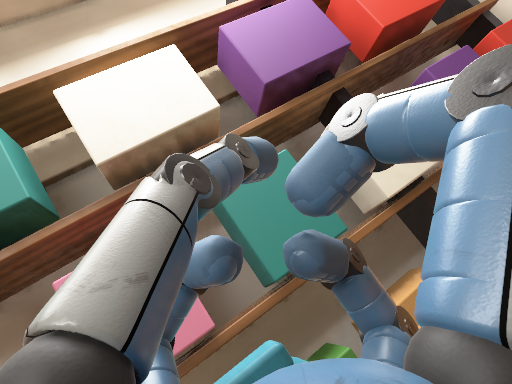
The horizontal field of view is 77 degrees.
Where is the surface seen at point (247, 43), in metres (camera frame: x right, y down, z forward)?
(-0.031, -0.536, 1.160)

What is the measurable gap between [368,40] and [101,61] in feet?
3.539

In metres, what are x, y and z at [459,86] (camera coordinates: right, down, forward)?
(0.040, -0.021, 0.064)

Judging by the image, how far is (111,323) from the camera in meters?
0.047

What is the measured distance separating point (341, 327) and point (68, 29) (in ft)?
5.991

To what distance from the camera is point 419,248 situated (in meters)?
1.402

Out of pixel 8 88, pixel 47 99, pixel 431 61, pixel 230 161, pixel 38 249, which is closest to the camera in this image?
pixel 230 161

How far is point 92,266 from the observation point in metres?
0.055

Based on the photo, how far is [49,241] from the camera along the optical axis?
0.896m

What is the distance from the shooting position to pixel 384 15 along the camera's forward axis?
132.4 centimetres

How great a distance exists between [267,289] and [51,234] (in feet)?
2.470

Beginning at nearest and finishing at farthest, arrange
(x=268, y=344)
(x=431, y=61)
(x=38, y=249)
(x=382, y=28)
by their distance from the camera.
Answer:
1. (x=268, y=344)
2. (x=38, y=249)
3. (x=382, y=28)
4. (x=431, y=61)

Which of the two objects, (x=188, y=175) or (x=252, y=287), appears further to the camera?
(x=252, y=287)

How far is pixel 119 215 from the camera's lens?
0.068 metres

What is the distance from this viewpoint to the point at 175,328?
0.418 ft

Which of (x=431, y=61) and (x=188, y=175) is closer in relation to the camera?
(x=188, y=175)

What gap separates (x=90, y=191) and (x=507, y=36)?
1892 millimetres

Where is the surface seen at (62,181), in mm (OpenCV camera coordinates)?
(-772, -42, 1282)

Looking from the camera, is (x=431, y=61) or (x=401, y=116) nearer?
(x=401, y=116)

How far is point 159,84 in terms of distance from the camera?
1041 mm

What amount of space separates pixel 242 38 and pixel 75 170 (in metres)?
0.832

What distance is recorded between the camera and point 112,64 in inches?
45.69

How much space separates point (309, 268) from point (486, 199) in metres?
0.070
